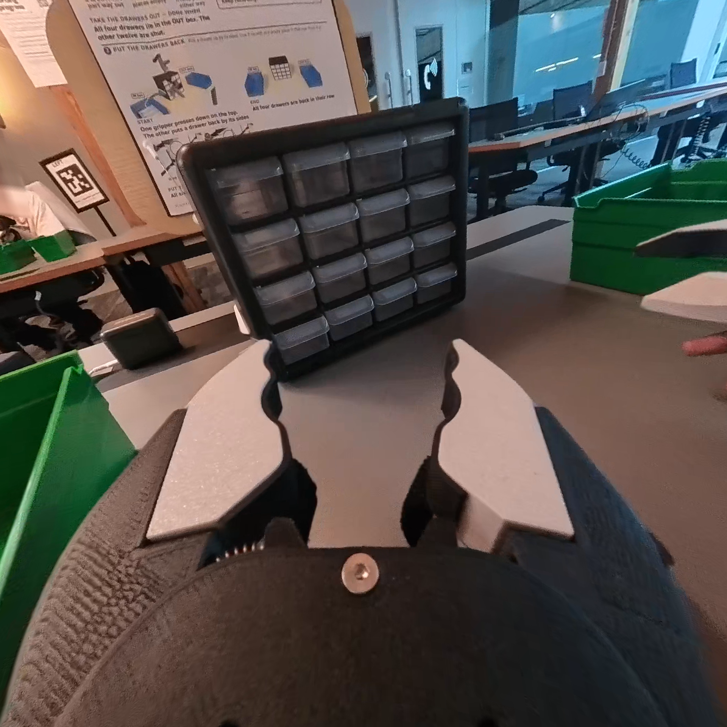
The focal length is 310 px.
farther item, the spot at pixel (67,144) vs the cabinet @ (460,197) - the spot at pixel (67,144)
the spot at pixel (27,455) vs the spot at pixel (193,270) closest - the spot at pixel (27,455)
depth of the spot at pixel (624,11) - 296 centimeters
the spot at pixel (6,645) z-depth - 9 centimeters
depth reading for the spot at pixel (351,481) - 22 centimeters
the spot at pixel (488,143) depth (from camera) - 212 centimeters
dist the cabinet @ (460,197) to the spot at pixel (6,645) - 42 centimeters
